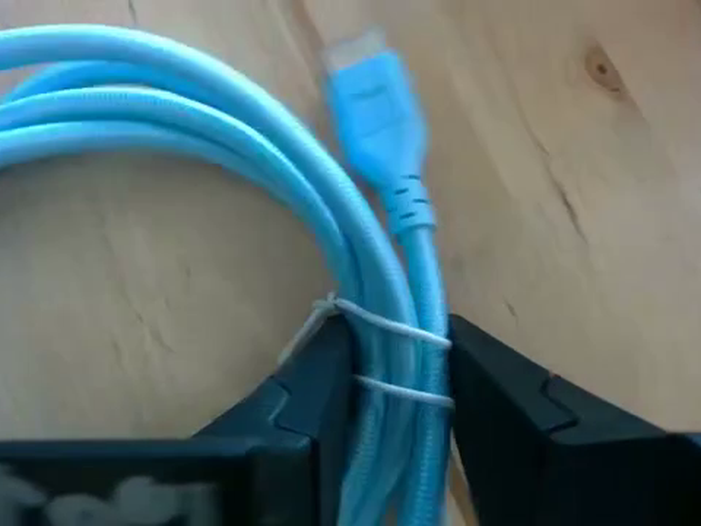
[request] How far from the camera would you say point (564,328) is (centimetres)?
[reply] 10.9 centimetres
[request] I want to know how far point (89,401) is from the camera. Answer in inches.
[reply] 4.1 inches
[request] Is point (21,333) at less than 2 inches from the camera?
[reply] Nope
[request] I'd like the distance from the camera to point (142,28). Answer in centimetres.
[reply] 12.1 centimetres
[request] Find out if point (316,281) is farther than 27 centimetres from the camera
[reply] Nope
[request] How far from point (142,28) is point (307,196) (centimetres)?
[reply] 6.9 centimetres
